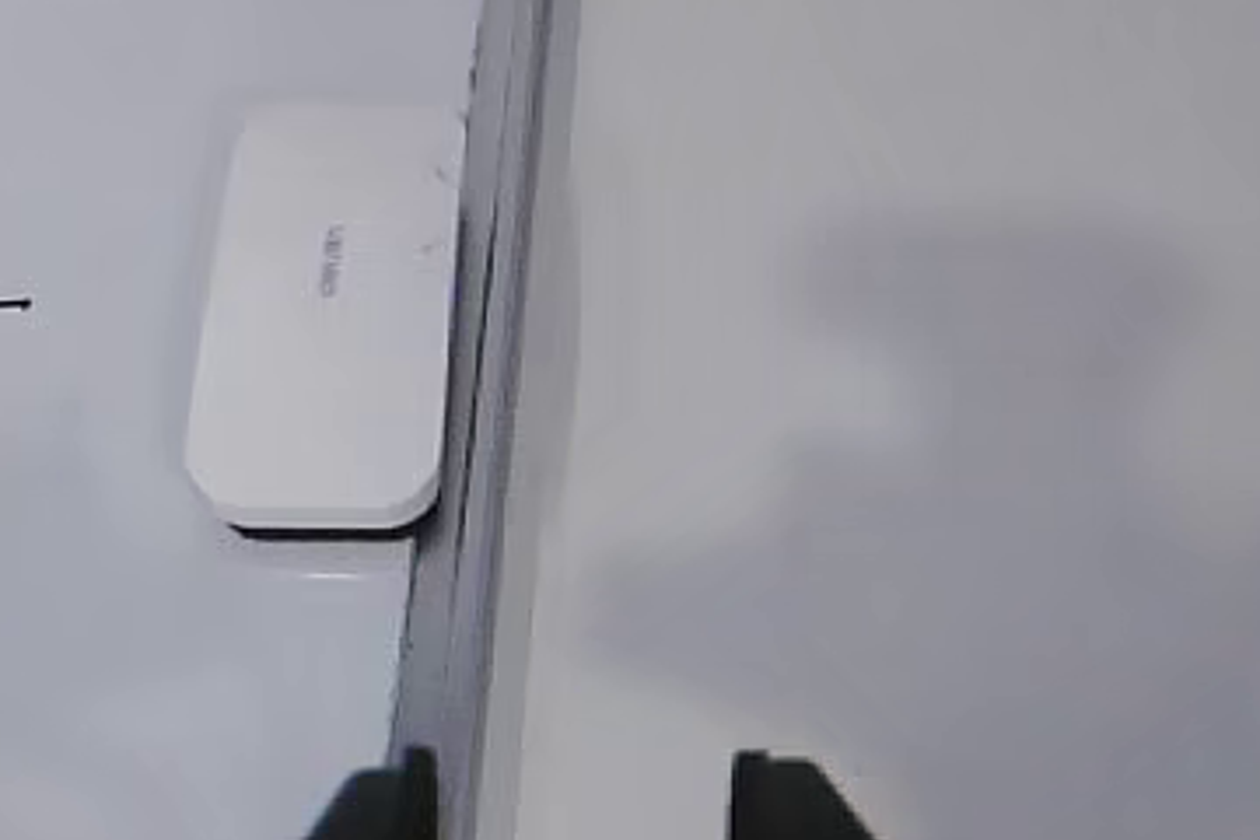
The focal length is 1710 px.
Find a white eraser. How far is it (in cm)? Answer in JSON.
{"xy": [320, 379], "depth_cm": 41.3}
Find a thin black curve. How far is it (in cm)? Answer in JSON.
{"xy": [15, 302], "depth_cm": 46.4}
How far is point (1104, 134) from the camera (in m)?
0.507
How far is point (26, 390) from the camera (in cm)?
44.9
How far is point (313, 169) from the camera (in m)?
0.450
